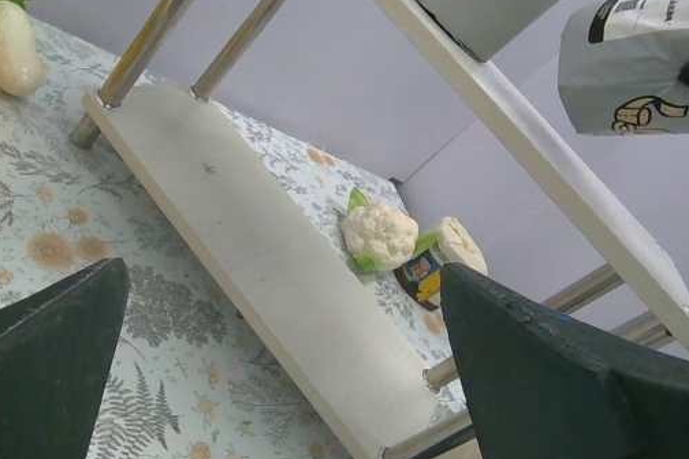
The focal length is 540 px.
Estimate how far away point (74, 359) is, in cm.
11.5
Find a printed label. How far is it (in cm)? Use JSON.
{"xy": [667, 6], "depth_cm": 35.1}
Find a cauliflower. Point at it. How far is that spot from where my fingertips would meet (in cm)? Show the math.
Where the fingertips would meet: pixel (282, 274), depth ≈ 14.9 cm
Cauliflower: pixel (382, 232), depth ≈ 80.7 cm
Ahead = object depth - fingertip depth = 80.7 - 14.9 = 65.8 cm
Right of the fingertips ≈ 14.4 cm
Down from the fingertips ≈ 1.7 cm
Straight-line distance = √(ahead² + right² + down²) = √(65.8² + 14.4² + 1.7²) = 67.4 cm
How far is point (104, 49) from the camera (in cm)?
76.5
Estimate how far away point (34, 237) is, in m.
0.480
